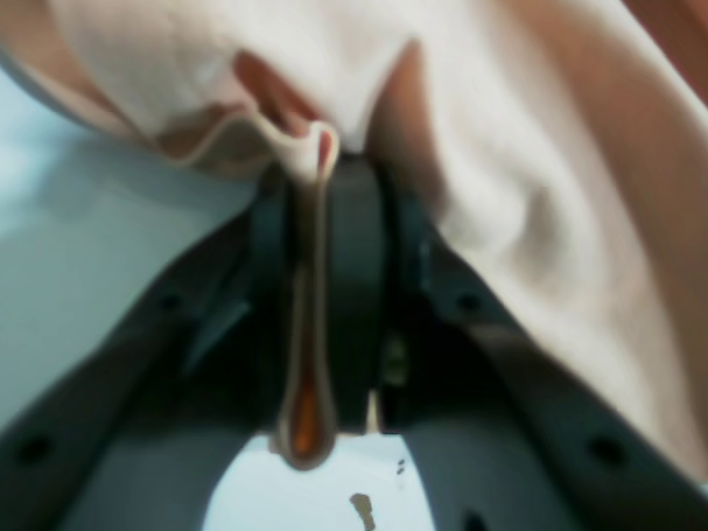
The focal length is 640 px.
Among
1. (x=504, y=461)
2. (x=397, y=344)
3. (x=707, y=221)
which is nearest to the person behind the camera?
(x=504, y=461)

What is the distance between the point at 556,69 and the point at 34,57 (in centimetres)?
9.5

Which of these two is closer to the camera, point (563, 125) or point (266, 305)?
point (266, 305)

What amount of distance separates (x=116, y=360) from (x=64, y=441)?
0.50 inches

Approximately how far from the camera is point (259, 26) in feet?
0.322

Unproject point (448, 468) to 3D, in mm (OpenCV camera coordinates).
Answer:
(12, 27, 86)

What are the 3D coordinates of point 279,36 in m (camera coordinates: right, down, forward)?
(-0.012, -0.037, 0.100)

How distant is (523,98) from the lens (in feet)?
0.399

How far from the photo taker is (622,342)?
0.446 ft

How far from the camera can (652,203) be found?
13.2cm

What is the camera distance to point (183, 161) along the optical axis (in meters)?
0.104

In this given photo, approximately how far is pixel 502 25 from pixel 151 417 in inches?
3.71

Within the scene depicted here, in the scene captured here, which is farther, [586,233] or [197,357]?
[586,233]

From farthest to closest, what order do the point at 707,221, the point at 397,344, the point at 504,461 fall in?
the point at 707,221
the point at 397,344
the point at 504,461

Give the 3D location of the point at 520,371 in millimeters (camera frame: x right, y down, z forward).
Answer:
(19, 12, 73)

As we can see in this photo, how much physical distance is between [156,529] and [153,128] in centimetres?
6.1

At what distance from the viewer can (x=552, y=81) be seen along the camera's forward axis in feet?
0.406

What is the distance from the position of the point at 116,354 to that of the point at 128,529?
19 millimetres

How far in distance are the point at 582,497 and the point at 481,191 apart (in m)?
0.065

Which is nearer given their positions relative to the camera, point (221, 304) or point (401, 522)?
point (221, 304)

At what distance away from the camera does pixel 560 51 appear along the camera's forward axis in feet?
0.401

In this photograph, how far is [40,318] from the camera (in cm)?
10.4

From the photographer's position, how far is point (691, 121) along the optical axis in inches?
4.94
